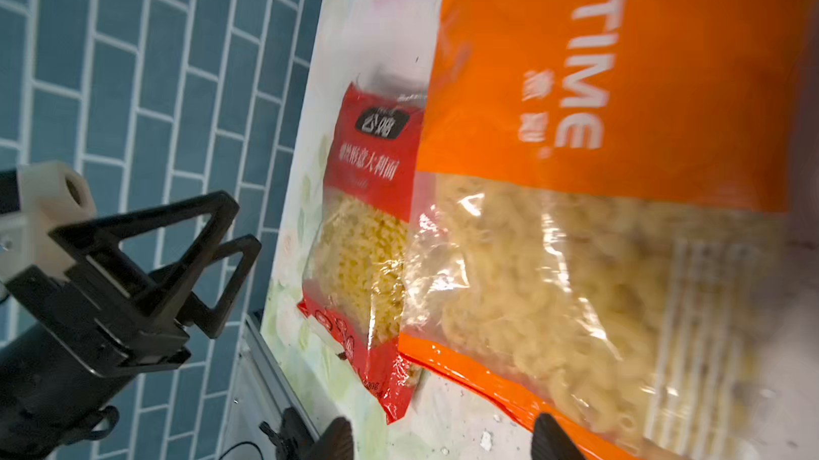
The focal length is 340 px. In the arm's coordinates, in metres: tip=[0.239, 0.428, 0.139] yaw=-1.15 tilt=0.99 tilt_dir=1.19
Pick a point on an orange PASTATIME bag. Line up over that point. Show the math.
Orange PASTATIME bag: pixel (599, 184)
Where the gripper would land: (577, 378)
Error right in the image ≈ 0.025 m
Error up in the image ≈ 0.075 m
Image right, in the arm's axes = (cos(yaw), sin(yaw)) = (cos(-1.15), sin(-1.15)) = (0.408, -0.913)
Image up, in the arm's axes = (-sin(yaw), cos(yaw)) = (0.913, 0.408)
Move = error right · image right + error up · image up = 0.025 · (0.408, -0.913) + 0.075 · (0.913, 0.408) = (0.079, 0.008) m
Goal = tip + move = (0.239, 0.428) + (0.079, 0.008) = (0.318, 0.436) m
Length of the move = √(0.079² + 0.008²) = 0.079 m
Lined up to begin with (within 0.02 m)? 0.079 ≥ 0.02, so no
